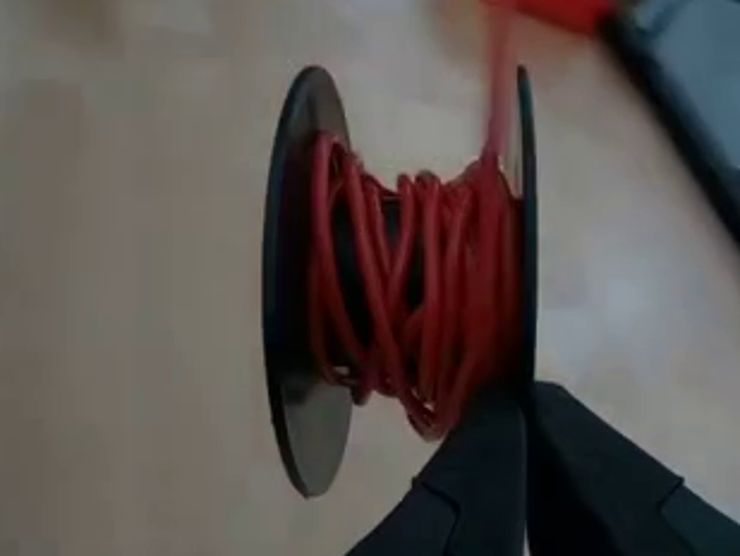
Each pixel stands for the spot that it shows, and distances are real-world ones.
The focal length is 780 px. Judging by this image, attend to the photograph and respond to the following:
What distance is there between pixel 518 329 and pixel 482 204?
2.0 centimetres

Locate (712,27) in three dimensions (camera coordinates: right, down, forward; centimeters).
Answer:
(133.1, -97.2, 289.3)

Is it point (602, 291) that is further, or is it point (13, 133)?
point (602, 291)

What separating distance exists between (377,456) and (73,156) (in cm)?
16.3

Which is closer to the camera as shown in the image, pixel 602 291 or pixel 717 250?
pixel 602 291

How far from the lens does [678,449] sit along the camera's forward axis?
32.3cm

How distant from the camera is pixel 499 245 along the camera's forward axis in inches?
4.37

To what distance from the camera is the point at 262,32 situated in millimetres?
407

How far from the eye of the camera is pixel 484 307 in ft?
0.356

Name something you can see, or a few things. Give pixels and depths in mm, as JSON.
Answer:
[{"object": "small black spool", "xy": [405, 293], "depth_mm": 113}]

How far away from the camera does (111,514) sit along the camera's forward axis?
0.745 feet

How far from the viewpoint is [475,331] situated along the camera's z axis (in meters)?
0.109

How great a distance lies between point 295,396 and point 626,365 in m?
0.265

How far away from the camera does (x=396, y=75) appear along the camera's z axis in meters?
0.428

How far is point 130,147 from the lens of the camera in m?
0.322

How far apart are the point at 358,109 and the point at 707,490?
9.57 inches

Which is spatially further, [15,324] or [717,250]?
[717,250]

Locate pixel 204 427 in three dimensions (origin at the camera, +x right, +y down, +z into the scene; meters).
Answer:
(-0.052, 0.048, 0.254)
